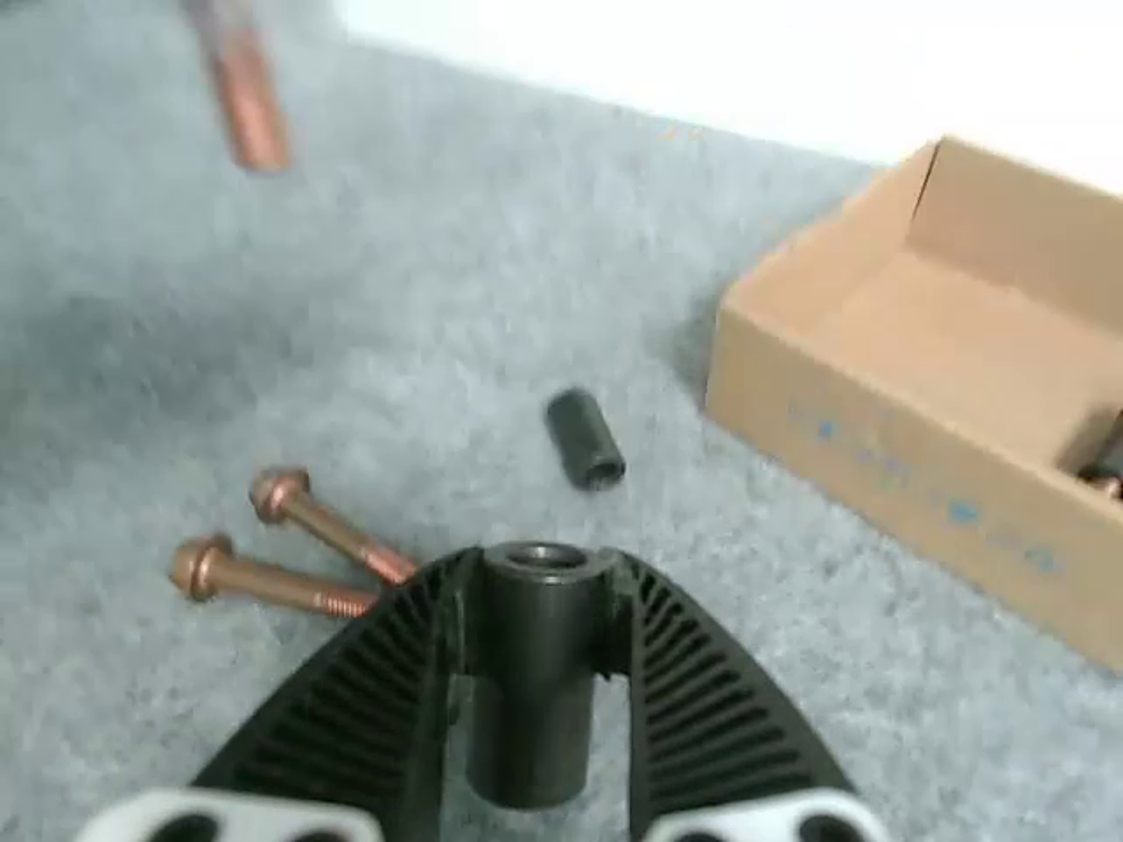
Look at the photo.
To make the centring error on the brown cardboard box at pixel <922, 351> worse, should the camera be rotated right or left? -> left
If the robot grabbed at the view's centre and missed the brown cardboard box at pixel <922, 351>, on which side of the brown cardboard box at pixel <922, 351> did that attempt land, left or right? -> left
